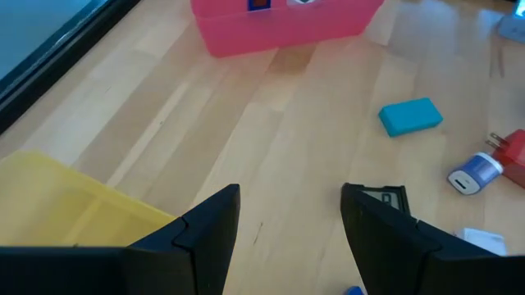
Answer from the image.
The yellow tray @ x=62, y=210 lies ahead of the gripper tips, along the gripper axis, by 13 cm.
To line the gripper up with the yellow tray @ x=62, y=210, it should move 21 cm left and 9 cm down.
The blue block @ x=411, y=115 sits 26 cm from the gripper's fingertips.
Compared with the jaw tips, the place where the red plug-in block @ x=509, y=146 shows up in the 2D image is higher.
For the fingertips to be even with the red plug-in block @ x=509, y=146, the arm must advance 17 cm.
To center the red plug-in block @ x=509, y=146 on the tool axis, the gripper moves 25 cm right and 4 cm down.
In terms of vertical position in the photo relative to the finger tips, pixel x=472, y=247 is further down.
